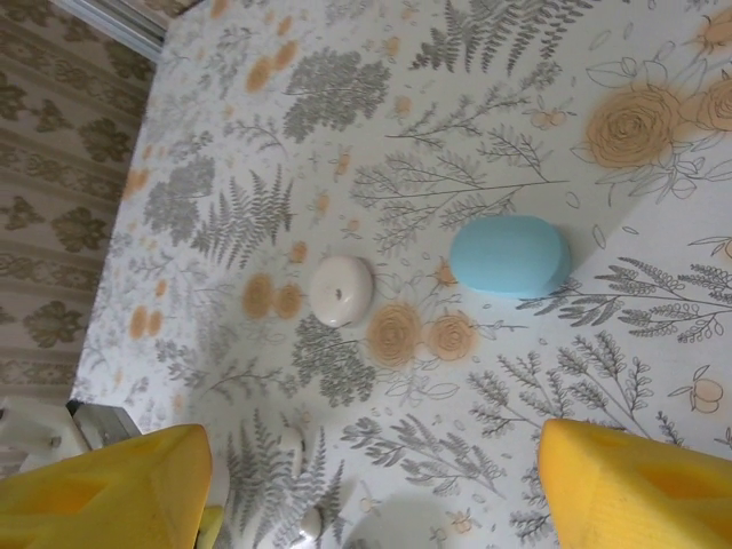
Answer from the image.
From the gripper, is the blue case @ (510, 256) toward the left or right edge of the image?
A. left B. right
B.
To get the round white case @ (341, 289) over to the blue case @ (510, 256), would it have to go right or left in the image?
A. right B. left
A.
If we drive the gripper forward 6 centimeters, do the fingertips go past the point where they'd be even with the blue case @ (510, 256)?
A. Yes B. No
B.
